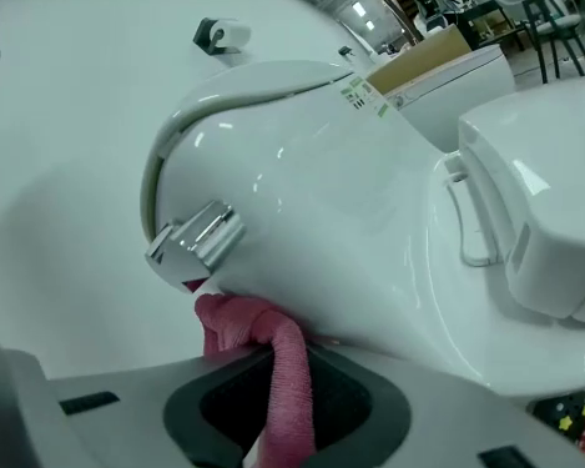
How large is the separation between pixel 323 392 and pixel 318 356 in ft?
0.059

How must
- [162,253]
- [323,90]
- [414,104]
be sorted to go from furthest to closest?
1. [414,104]
2. [323,90]
3. [162,253]

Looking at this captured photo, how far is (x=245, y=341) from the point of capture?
0.320 ft

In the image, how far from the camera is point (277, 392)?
74mm

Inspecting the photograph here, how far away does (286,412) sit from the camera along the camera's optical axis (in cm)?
6.5

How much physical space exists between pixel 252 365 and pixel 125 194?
37.4 cm

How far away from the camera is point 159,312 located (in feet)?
0.868

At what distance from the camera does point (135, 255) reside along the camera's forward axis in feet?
0.870

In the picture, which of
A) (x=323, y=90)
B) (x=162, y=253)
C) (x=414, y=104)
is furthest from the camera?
(x=414, y=104)

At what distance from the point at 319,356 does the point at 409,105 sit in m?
1.012

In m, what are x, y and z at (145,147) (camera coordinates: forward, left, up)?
(0.311, 0.297, 0.180)

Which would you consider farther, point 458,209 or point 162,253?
point 458,209

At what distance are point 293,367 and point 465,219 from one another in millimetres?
229

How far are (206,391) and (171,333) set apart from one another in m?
0.307

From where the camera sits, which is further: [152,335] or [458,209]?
[152,335]

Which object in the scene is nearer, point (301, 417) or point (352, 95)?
point (301, 417)

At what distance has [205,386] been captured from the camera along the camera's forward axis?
0.050 m

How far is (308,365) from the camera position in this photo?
8.6cm

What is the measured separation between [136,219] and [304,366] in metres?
0.357

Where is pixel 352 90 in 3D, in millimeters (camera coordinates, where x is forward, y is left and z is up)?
(228, -84, 204)

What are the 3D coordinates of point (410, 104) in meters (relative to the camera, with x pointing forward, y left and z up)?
(0.673, -0.520, 0.583)

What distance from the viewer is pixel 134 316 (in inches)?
9.35

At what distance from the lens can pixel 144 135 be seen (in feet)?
1.026
